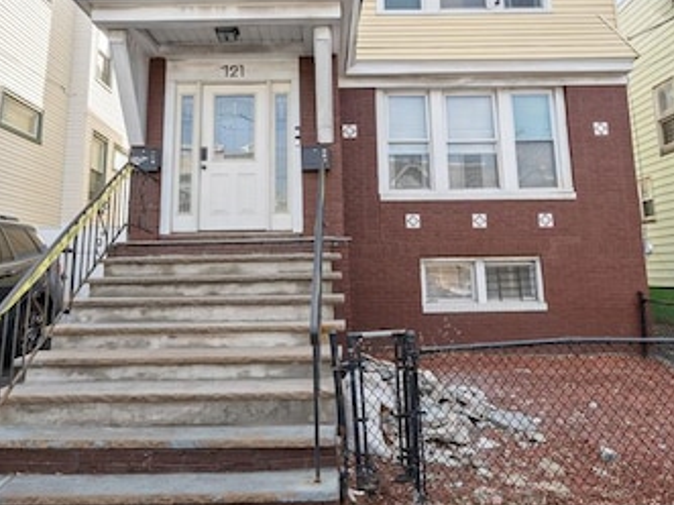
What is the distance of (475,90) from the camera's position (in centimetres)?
747

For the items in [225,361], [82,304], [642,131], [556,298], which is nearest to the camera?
[225,361]

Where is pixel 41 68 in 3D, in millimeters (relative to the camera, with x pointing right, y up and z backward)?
(-6116, 3860, -10415)

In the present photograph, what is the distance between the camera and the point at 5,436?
3.39m

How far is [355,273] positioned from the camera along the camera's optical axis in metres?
7.15

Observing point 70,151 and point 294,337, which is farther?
point 70,151

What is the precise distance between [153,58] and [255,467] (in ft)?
17.4

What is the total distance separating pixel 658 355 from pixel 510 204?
2868 millimetres

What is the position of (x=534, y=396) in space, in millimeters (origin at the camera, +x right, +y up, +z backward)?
(1998, -1415, -5382)

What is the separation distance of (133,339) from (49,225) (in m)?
8.08

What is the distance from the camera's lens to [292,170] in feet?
21.2

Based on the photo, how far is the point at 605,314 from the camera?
7204 millimetres

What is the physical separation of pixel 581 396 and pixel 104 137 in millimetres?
12059

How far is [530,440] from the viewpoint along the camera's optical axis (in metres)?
4.26

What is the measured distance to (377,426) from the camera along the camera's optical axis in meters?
3.93

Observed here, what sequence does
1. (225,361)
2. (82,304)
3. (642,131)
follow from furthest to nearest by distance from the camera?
(642,131), (82,304), (225,361)

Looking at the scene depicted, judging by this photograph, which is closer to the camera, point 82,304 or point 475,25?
point 82,304

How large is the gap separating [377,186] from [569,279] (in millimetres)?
2947

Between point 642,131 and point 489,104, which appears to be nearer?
point 489,104

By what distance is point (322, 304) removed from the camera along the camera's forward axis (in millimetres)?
4570

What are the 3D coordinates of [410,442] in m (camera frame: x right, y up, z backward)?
(0.46, -1.16, -3.34)

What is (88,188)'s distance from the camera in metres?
11.9

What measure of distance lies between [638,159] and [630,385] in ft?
24.8
